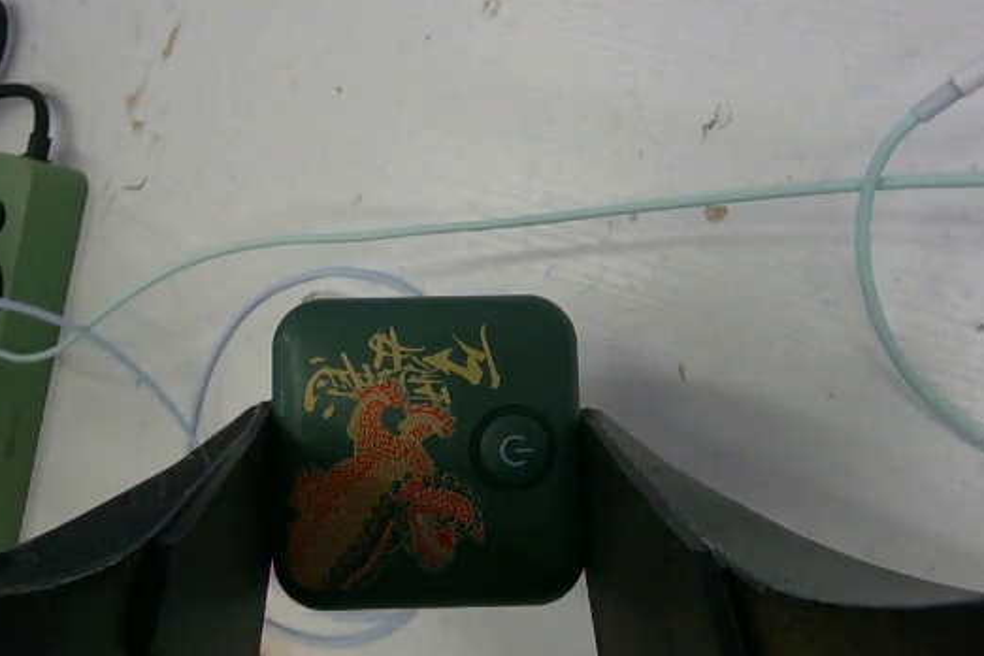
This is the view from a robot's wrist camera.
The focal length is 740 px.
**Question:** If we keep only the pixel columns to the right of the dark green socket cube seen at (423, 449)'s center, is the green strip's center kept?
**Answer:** no

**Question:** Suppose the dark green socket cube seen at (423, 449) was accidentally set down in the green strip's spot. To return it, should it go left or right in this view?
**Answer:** right

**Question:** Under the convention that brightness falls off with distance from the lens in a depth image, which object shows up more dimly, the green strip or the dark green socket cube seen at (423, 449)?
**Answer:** the green strip

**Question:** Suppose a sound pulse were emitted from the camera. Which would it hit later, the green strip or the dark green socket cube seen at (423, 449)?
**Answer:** the green strip

